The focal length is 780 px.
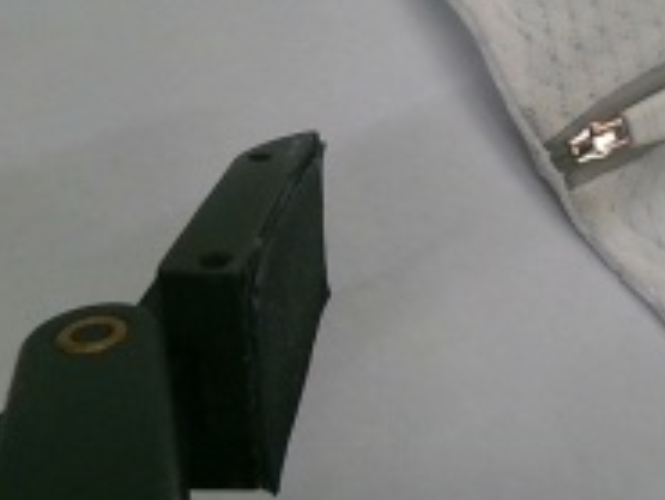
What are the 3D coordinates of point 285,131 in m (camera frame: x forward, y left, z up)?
(0.158, 0.009, 0.024)

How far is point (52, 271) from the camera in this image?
0.143 meters

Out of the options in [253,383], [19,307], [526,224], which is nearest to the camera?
[253,383]

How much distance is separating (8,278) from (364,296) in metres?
0.061

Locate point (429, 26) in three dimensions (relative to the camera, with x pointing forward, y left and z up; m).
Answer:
(0.172, -0.022, 0.051)

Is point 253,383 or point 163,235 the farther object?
point 163,235

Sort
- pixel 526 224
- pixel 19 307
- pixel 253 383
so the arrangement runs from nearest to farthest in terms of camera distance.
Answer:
pixel 253 383, pixel 19 307, pixel 526 224

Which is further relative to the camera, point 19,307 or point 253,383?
point 19,307

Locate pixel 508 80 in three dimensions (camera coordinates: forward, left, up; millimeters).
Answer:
(167, -39, 37)

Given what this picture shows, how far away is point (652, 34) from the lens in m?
0.175

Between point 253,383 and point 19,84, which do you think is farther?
point 19,84

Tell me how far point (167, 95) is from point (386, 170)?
0.149ft

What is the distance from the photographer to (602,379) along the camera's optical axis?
0.153 m

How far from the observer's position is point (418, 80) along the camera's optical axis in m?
0.168

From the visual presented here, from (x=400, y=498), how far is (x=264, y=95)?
0.267 ft

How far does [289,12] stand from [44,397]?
0.389 ft

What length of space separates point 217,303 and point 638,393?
0.109 meters

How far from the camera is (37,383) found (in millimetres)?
69

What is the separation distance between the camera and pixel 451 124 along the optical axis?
16.6 cm

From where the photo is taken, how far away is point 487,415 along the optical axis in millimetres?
147

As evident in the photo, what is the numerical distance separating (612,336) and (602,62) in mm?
62

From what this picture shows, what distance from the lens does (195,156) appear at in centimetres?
15.3

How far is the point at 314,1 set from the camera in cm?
16.8
